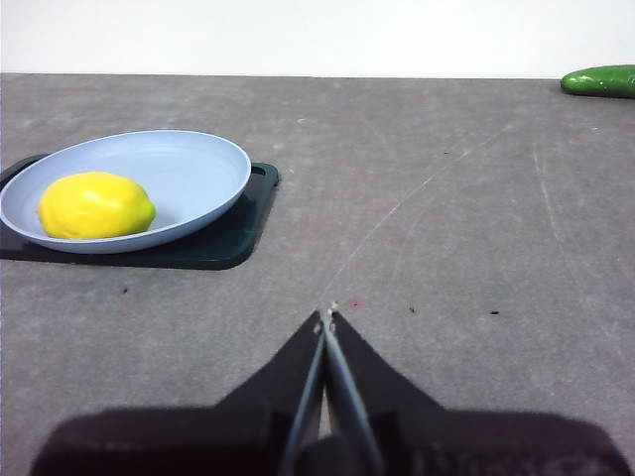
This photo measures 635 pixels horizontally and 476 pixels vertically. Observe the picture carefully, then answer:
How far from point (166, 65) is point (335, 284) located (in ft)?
1.938

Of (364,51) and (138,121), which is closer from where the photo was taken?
(138,121)

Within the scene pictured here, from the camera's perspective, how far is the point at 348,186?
0.432m

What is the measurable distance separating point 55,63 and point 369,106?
0.540 m

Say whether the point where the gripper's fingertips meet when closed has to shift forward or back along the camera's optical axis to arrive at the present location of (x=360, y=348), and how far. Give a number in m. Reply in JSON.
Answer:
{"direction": "back", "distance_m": 0.019}

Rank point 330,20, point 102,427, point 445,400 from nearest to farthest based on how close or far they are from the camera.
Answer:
point 102,427 → point 445,400 → point 330,20

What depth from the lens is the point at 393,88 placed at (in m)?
0.675

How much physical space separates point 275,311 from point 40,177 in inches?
10.20

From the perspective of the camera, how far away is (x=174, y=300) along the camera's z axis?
1.003 feet

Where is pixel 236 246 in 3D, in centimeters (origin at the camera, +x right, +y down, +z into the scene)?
(-6.8, 0.7, 34.1)

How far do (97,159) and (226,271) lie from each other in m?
0.206

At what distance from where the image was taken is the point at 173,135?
0.456m

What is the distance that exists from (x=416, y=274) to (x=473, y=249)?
0.185ft

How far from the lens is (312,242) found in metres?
0.357

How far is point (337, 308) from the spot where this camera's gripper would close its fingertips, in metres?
0.175

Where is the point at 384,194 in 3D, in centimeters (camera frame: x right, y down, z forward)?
(5.5, -3.9, 41.8)

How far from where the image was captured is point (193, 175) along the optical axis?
423 millimetres

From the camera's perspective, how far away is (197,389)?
9.77 inches

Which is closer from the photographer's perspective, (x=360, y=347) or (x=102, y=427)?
(x=102, y=427)

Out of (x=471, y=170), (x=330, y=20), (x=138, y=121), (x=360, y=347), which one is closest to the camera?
(x=360, y=347)

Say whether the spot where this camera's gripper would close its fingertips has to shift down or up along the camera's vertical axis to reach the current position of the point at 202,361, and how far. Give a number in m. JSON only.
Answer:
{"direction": "down", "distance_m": 0.044}

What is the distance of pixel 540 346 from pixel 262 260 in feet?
0.644

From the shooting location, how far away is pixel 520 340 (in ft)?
0.894

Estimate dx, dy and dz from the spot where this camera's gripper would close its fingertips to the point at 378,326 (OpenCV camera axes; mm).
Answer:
(33, 28, 160)

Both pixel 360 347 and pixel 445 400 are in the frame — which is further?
pixel 445 400

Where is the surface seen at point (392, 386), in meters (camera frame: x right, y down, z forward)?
(0.013, 0.029, 0.087)

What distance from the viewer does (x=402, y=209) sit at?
0.396 m
